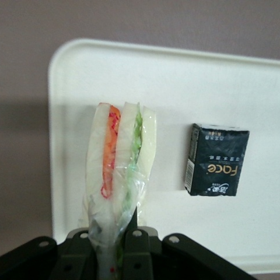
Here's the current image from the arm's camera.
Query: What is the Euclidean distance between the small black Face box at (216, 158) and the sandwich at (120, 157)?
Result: 0.123 m
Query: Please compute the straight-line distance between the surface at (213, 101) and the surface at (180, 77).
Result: 0.044 m
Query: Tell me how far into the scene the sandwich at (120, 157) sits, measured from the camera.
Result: 0.144 m
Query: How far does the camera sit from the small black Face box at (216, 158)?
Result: 0.227 m
